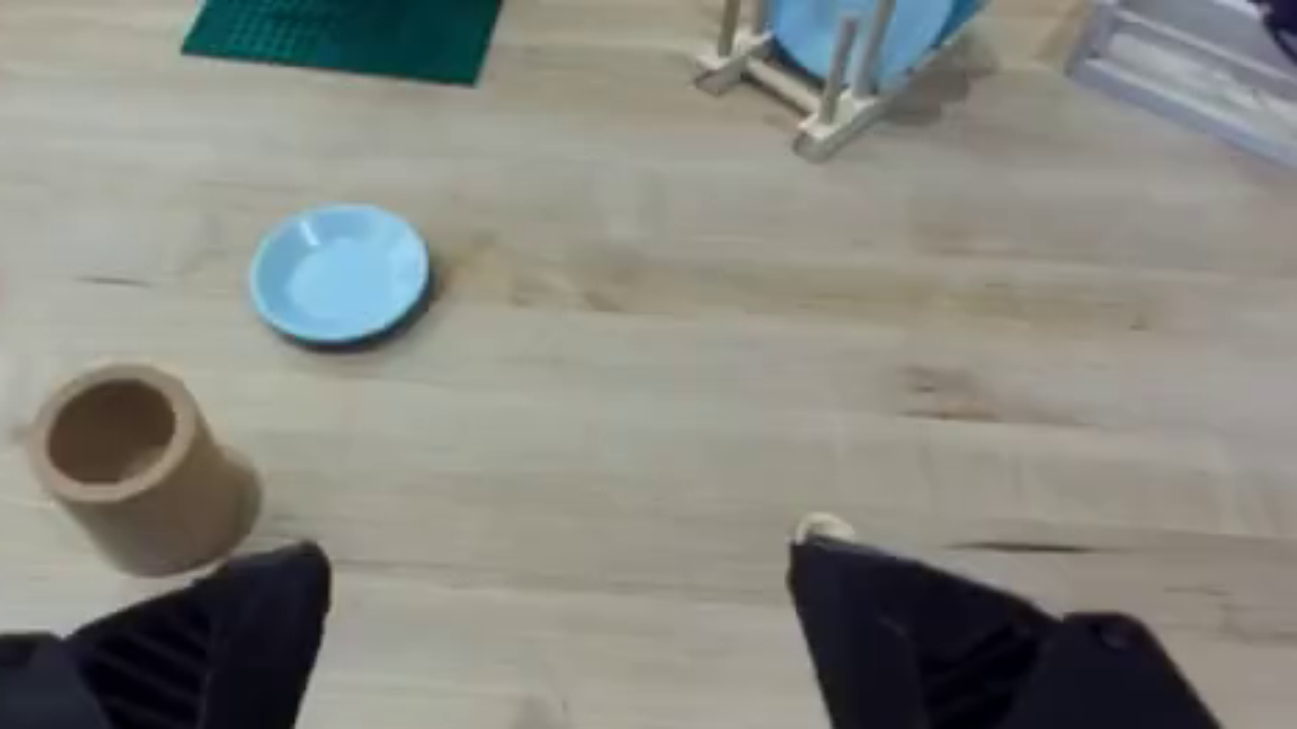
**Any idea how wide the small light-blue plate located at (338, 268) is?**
Around 7.7 cm across.

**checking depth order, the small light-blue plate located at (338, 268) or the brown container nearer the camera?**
It looks like the brown container is nearer.

